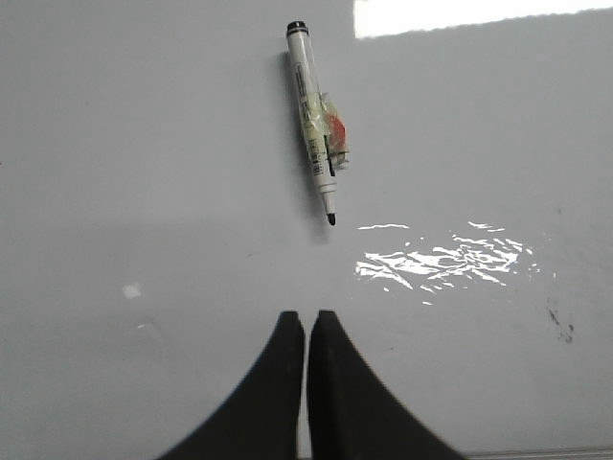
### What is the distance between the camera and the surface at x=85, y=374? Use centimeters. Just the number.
31.9

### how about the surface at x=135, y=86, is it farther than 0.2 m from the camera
Yep.

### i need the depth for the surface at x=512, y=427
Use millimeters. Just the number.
314

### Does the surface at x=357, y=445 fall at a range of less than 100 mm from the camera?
Yep.

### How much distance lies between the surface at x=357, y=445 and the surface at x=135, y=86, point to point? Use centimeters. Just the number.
32.3

